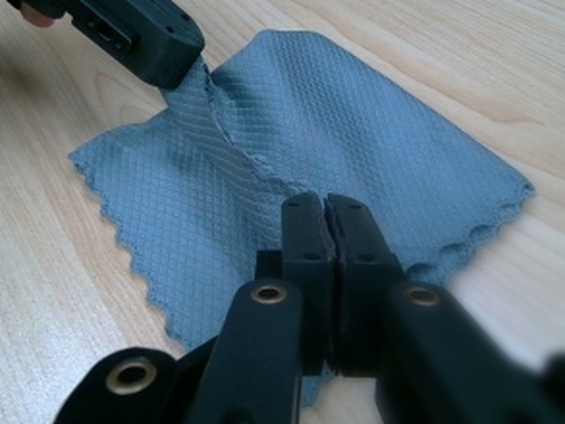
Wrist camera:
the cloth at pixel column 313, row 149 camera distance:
141 millimetres
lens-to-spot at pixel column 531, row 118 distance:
173 millimetres
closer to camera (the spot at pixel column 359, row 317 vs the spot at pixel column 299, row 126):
The spot at pixel column 359, row 317
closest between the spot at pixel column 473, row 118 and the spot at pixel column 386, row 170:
The spot at pixel column 386, row 170
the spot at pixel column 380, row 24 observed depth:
218 millimetres
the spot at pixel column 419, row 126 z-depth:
152 millimetres
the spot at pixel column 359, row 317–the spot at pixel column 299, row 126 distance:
89 millimetres
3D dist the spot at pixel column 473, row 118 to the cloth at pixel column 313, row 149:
80 millimetres
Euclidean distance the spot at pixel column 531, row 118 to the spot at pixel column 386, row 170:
82 millimetres
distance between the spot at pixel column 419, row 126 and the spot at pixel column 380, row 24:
94 millimetres
